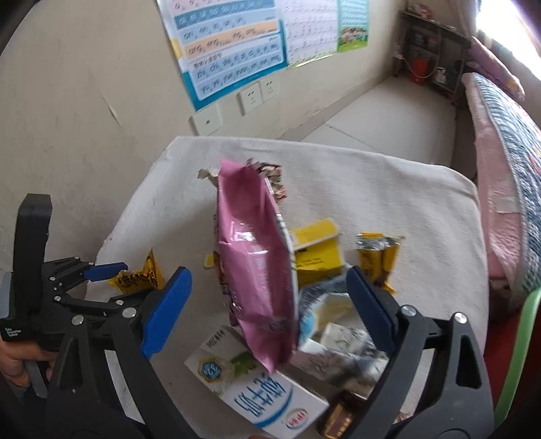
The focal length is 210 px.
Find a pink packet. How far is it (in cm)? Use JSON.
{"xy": [254, 244], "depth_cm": 13.2}
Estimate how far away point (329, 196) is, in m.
0.239
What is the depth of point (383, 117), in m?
1.034
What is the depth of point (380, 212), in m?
0.220
